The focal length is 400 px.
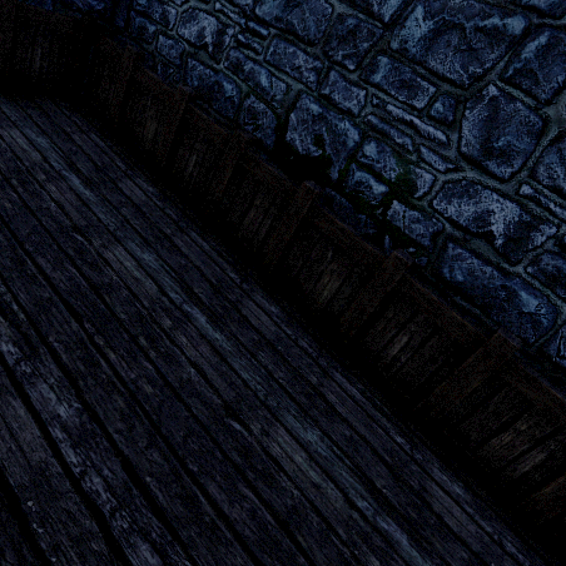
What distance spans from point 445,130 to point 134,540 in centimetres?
337

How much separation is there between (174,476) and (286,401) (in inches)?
40.0

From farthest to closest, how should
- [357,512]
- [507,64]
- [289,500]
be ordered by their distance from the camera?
[507,64], [357,512], [289,500]

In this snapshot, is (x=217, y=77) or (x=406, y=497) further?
(x=217, y=77)

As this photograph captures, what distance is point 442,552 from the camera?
271cm

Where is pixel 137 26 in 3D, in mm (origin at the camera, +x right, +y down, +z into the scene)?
(-1833, -3211, 4725)

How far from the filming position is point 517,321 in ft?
10.7

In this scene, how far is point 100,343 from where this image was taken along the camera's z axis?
2.61m

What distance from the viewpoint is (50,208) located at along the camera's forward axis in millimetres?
3350

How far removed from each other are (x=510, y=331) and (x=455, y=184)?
1238 millimetres

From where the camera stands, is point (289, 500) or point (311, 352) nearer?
point (289, 500)

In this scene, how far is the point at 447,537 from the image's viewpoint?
2.81 m

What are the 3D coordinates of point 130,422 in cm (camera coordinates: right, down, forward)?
(-88, 80, 232)

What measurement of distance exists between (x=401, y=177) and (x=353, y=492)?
245 cm

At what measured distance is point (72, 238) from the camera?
126 inches

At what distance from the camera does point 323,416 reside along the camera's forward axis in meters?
3.08

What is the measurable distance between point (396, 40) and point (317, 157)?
1155mm

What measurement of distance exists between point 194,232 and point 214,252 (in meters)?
0.34

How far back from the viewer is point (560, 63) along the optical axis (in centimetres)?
271

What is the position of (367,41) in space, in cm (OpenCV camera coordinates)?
(71, -207, 334)

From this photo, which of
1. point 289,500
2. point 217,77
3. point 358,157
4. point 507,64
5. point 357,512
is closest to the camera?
point 289,500

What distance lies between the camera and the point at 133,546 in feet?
6.25
